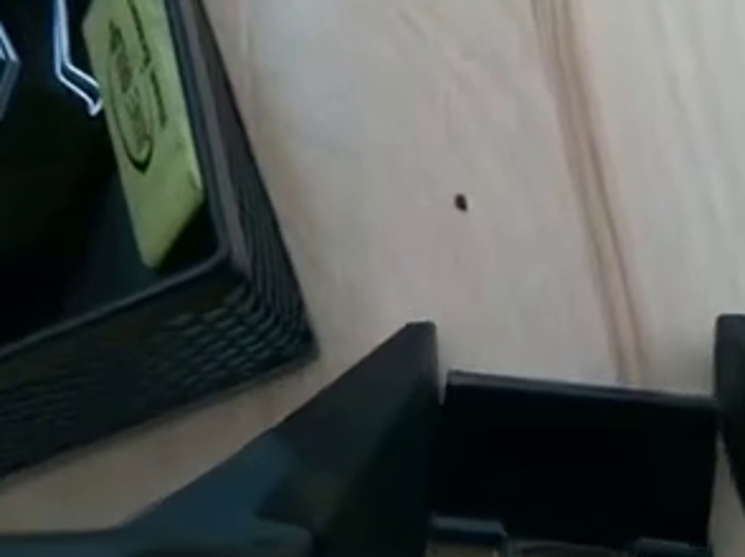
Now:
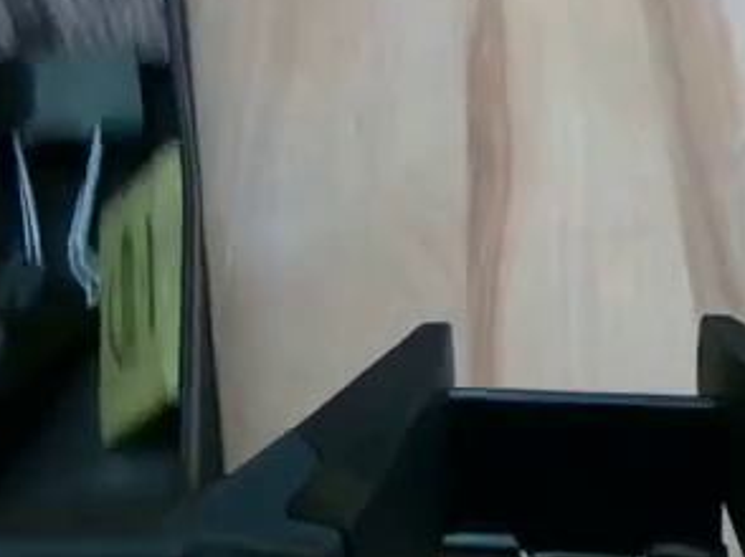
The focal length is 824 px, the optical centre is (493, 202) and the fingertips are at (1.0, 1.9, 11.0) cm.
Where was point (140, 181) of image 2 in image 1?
out of view
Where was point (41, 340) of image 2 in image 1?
[57, 162]
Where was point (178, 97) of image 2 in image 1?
out of view
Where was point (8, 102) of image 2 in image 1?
out of view
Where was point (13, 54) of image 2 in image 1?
out of view
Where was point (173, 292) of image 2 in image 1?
[174, 76]
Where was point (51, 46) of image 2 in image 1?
out of view
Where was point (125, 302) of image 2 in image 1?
[131, 98]
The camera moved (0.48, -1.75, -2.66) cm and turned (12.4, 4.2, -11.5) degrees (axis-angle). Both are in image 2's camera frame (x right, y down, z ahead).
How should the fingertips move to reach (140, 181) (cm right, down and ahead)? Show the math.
In image 1: out of view, so can't triangulate
Depth by eye ≈ 15.1 cm
Right of the camera = (x - centre x) × depth / focal length = (140 - 493) × 15.1 / 824 = -6.5 cm
Down from the camera = (y - centre y) × depth / focal length = (181 - 202) × 15.1 / 824 = -0.4 cm
From the fingertips = (right, down, depth) - fingertips = (-6.5, -0.4, 15.1) - (1.0, 1.9, 11.0) = (-7.5, -2.3, 4.1) cm
Would closing now pinch that exact spot? no
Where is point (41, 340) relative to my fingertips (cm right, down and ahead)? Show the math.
In image 1: (57, 162)
Lens distortion: small
With the camera's turn undone = (57, 162) rotated by (-12.4, -4.2, 11.5) degrees = (-24, 246)
Disparity in y = 246 - 340 = -94 px
Pixels from centre = 246 - 202 = 44 px
Depth = (focal length × move down - pixels from centre × move ahead) / disparity = (824 × (-1.75) - 44 × (-2.66)) / (-94) = (-1442 - (-117.04)) / (-94) = -1324.96 / (-94) = 14.1 cm
Right of the camera = (x - centre x) × depth / focal length = (41 - 493) × 14.1 / 824 = -7.7 cm
Down from the camera = (y - centre y) × depth / focal length = (340 - 202) × 14.1 / 824 = 2.4 cm
From the fingertips = (right, down, depth) - fingertips = (-7.7, 2.4, 14.1) - (1.0, 1.9, 11.0) = (-8.7, 0.5, 3.1) cm
Would closing now pinch that exact spot? no
